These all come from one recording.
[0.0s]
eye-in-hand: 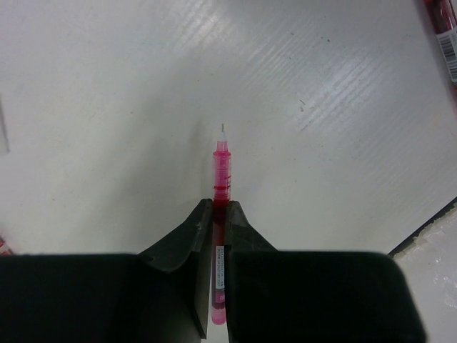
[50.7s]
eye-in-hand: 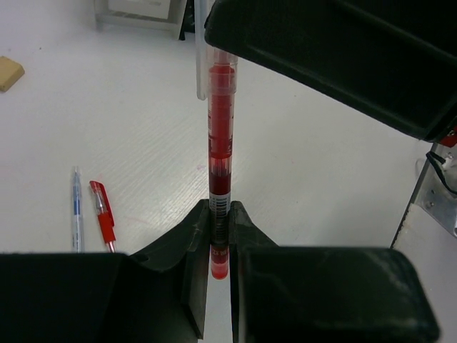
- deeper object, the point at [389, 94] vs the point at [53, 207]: The point at [53, 207].
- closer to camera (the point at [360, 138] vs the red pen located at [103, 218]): The red pen located at [103, 218].
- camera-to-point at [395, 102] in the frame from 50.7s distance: 3.4 inches.
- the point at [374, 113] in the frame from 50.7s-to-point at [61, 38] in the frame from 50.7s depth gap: 9.8 inches.
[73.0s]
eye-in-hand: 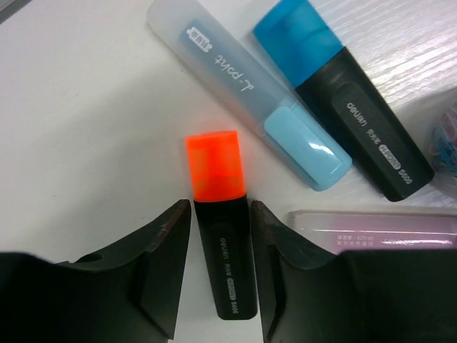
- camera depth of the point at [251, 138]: 5.6 inches.
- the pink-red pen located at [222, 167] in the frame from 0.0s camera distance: 5.4 inches.
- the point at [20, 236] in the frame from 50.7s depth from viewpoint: 9.9 inches.
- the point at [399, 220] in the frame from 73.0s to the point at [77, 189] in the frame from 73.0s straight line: 6.9 inches.
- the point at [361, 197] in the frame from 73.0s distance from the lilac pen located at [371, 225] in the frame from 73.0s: 0.6 inches.
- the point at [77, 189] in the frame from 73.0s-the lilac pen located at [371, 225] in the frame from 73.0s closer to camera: The lilac pen located at [371, 225] in the frame from 73.0s.
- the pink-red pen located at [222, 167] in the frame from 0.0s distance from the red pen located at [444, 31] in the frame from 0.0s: 5.3 inches.
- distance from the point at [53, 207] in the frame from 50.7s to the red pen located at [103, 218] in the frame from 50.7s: 1.9 inches.
